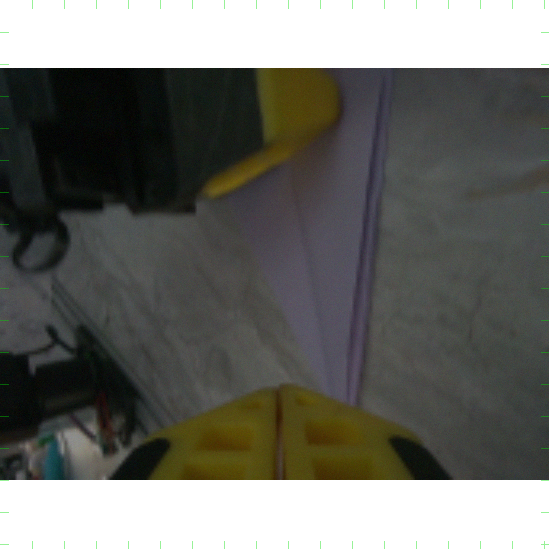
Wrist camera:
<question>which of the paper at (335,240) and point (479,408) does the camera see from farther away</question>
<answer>paper at (335,240)</answer>
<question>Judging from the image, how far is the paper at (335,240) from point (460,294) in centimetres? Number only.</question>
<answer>5.3</answer>
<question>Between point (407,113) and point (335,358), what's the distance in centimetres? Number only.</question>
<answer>9.9</answer>
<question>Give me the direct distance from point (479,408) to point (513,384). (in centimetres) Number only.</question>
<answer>1.3</answer>
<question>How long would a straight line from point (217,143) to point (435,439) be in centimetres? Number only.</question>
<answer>12.6</answer>
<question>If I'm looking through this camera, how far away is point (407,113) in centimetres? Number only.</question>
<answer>11.4</answer>
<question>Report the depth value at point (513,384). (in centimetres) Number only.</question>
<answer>9.8</answer>
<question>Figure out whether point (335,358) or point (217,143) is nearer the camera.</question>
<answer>point (217,143)</answer>
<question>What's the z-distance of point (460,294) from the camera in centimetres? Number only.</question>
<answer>10.6</answer>
